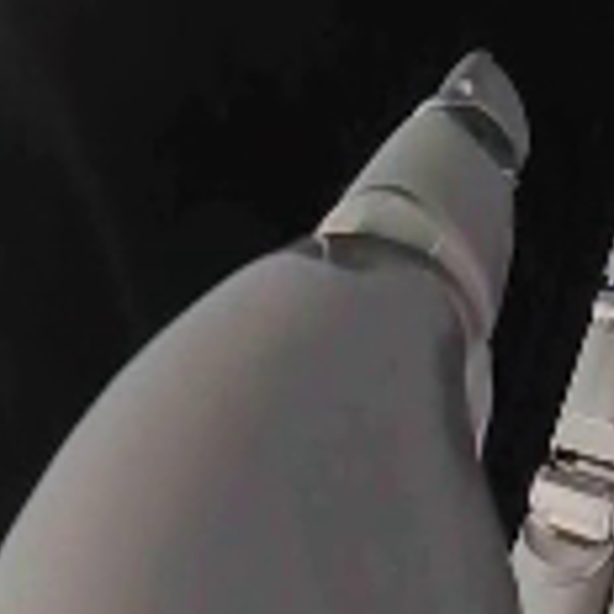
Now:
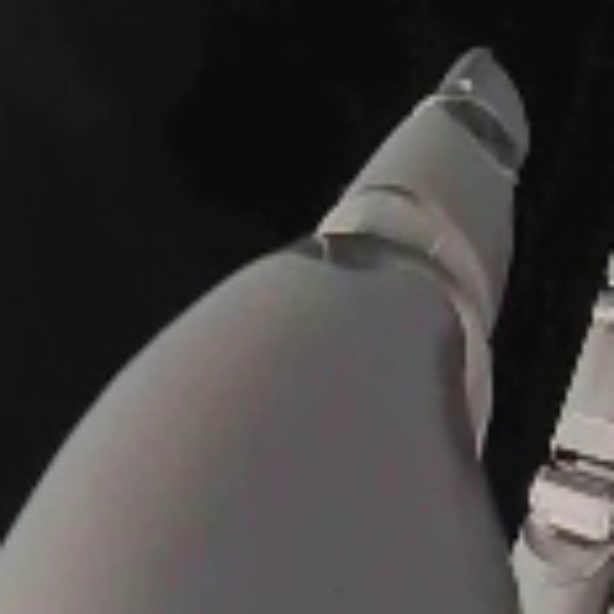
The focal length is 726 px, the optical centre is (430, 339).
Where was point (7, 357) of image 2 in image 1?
[14, 406]
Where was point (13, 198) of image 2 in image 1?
[21, 247]
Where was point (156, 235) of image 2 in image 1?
[163, 290]
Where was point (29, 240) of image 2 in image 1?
[36, 290]
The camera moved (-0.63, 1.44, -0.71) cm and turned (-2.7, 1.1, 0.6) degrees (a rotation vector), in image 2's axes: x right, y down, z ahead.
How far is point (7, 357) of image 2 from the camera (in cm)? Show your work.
In image 1: (14, 406)
Lens distortion: too large to triangulate
Depth by eye ~ 71.1 cm
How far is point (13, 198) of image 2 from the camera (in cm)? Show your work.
In image 1: (21, 247)
Lens distortion: too large to triangulate
Depth by eye ~ 73.7 cm
